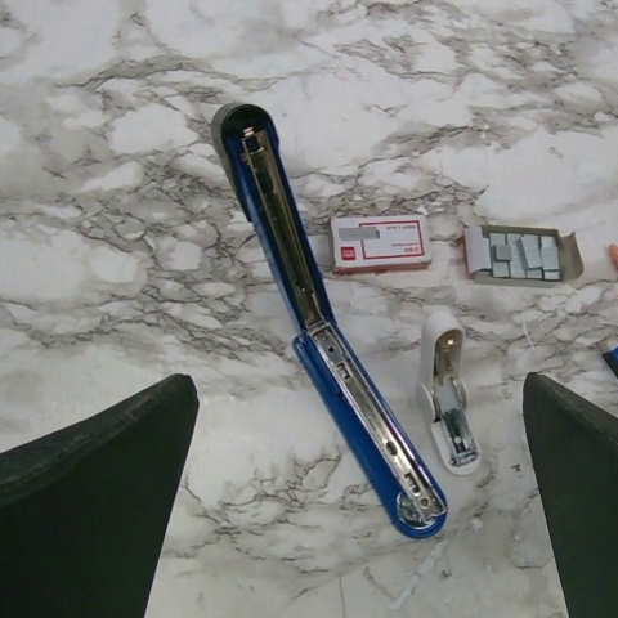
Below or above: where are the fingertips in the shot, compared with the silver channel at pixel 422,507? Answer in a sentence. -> In the shot, the fingertips are above the silver channel at pixel 422,507.
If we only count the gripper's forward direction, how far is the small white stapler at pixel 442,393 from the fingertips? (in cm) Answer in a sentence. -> Only counting the approach direction, the small white stapler at pixel 442,393 is forward of the fingertip plane by 11.2 cm.
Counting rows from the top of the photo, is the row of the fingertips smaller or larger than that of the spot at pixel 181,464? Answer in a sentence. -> The row number is smaller for the fingertips.
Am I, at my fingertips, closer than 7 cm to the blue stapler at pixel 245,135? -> no
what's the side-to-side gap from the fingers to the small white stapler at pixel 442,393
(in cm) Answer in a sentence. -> The lateral shift required before the jaws line up with the small white stapler at pixel 442,393 is 4.5 cm right.
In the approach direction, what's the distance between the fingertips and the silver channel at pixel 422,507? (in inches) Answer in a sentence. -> In the gripper's forward direction, the gap from the tips to the silver channel at pixel 422,507 measures 1.8 in.
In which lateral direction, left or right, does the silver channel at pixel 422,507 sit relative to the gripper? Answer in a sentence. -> Compared with the jaws, the silver channel at pixel 422,507 is off to the right.
